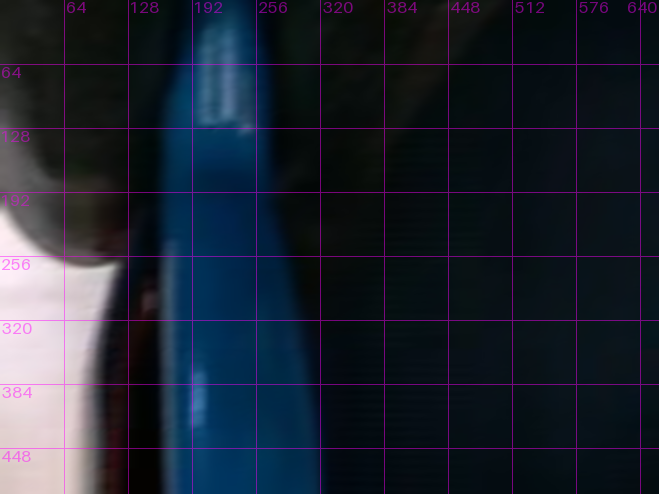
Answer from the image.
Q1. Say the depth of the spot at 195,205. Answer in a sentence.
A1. Seen from the camera, the spot at 195,205 lies at a depth of 62 mm.

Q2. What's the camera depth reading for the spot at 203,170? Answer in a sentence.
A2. From where the picture was taken, the spot at 203,170 is about 63 mm away.

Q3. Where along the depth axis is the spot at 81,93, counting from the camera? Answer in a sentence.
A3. As far as I can tell, the spot at 81,93 is 69 mm from the camera.

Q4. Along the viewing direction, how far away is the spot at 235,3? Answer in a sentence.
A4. As far as I can tell, the spot at 235,3 is 63 mm from the camera.

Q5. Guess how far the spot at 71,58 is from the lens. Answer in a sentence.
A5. Looking through the camera, the spot at 71,58 is about 67 mm away.

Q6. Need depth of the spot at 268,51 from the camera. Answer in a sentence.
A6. The z-distance from the camera to the spot at 268,51 is 64 mm.

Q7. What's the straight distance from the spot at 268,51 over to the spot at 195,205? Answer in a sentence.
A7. The spot at 195,205 lies at a distance from the spot at 268,51 of about 11 mm.

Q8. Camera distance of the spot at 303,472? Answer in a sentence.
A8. As far as I can tell, the spot at 303,472 is 60 mm from the camera.

